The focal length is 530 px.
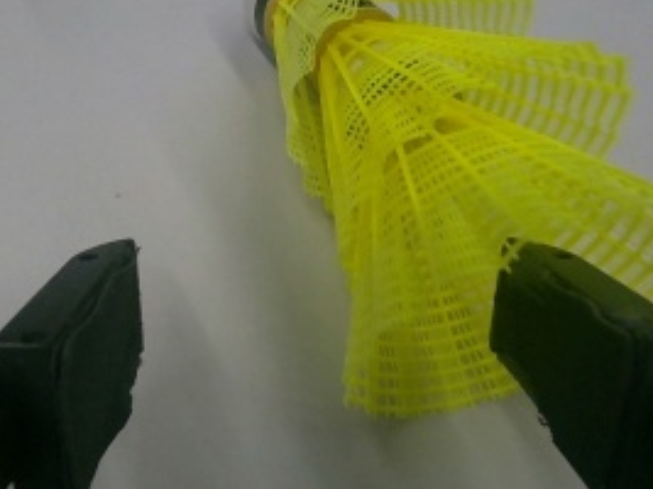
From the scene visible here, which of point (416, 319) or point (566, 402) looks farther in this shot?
point (416, 319)

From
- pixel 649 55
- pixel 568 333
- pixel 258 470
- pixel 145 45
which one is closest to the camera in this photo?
pixel 568 333

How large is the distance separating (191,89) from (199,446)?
0.101 meters

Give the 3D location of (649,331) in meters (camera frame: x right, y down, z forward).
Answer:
(0.038, 0.010, 0.068)

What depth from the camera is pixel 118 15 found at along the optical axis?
165mm

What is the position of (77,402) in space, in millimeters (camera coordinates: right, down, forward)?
(-31, 19, 63)

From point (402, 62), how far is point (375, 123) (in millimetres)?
15

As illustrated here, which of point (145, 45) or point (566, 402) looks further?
point (145, 45)

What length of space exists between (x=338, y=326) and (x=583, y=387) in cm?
5.8

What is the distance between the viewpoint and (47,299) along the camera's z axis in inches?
2.70

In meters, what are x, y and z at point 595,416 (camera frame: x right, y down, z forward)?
(0.035, 0.022, 0.073)

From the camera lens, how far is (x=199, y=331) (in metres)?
0.116

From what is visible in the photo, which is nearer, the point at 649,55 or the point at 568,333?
the point at 568,333

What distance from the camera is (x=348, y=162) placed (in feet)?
0.347

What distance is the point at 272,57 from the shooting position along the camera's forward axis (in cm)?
16.0

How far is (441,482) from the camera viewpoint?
0.111m

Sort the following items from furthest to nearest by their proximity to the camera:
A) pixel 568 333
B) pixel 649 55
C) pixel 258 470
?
pixel 649 55 > pixel 258 470 > pixel 568 333

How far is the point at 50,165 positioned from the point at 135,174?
2.2cm

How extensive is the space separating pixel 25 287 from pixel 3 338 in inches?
2.37

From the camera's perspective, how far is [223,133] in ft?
0.484

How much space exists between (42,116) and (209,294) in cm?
7.1

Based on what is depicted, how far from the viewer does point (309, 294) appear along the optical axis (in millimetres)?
127

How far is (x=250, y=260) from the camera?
5.03 inches
